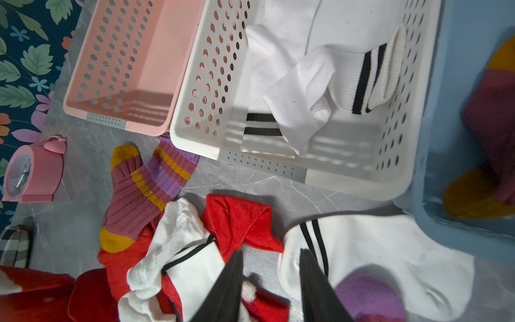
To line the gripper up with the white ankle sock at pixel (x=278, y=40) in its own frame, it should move 0.6 inches to the right and 4.3 inches up.
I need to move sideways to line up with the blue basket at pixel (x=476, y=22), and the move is 8.4 inches to the right.
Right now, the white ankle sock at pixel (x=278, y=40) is 10.0 inches from the gripper tips.
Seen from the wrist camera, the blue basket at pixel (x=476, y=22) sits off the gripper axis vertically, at 4.7 inches up.
